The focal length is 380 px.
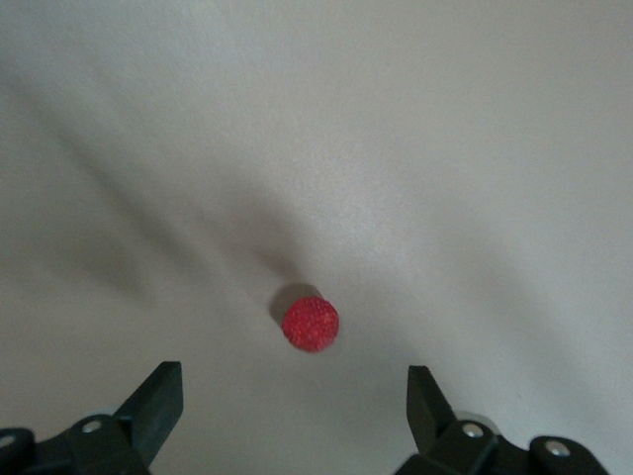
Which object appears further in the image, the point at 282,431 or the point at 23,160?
the point at 282,431

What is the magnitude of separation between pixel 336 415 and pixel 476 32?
0.781 feet

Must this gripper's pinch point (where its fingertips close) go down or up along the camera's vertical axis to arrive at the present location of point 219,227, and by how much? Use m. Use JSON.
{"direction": "up", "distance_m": 0.070}

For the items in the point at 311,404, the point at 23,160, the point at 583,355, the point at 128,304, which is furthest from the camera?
the point at 583,355

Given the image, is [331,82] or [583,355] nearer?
[331,82]

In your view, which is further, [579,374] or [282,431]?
[579,374]

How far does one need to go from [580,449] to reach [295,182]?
0.515 ft

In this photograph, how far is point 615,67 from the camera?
225 mm

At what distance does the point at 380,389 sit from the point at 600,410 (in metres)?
0.188

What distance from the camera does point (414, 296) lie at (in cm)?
23.5

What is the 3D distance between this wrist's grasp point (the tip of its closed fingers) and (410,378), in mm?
51

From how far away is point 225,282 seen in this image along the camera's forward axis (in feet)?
0.684

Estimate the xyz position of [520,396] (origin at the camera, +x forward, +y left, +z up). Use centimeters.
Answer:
(27.3, -14.4, -11.1)

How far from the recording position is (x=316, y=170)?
20.4cm

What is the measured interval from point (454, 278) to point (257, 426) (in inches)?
5.98

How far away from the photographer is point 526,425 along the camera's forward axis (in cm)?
28.1

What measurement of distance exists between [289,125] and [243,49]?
0.133ft

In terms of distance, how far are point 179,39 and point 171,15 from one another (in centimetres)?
1.0

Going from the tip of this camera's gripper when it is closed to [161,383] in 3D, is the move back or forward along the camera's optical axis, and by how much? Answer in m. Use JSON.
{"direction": "back", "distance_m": 0.032}

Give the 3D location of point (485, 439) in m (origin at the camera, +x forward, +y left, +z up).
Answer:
(0.101, -0.044, -0.052)

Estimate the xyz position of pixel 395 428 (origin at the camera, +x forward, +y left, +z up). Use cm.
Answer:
(25.7, -5.1, -12.6)

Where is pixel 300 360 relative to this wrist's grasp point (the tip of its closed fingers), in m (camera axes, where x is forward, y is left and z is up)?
(0.066, 0.001, -0.009)

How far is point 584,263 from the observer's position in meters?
0.255

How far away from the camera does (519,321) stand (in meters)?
0.256

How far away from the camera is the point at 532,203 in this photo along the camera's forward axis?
0.236 meters

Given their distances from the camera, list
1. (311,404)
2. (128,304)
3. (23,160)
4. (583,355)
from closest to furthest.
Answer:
1. (23,160)
2. (128,304)
3. (311,404)
4. (583,355)

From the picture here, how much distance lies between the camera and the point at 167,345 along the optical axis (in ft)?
0.690
